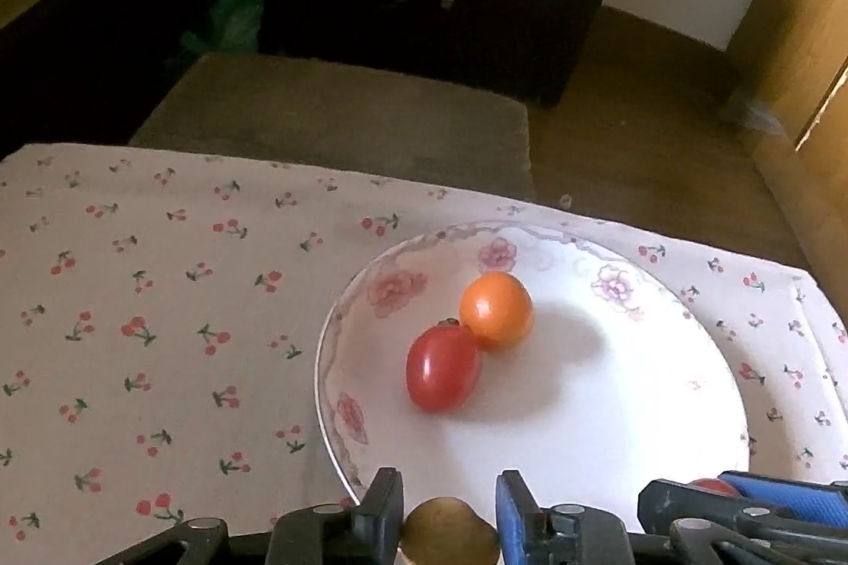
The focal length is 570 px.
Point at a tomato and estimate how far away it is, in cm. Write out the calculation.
Pixel: (446, 361)
Edges: (443, 322), (443, 410)
Size in pixels = 410 − 322 = 88 px
True size ≈ 3.5 cm
Depth = focal length × true size / size in pixels = 570 × 3.5 / 88 = 22.7 cm
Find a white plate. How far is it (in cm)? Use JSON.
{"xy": [620, 392], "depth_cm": 26.7}
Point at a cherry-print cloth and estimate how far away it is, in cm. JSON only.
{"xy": [88, 371], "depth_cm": 21.6}
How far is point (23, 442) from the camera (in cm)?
18.8
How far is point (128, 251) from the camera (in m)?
0.260
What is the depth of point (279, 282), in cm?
27.2
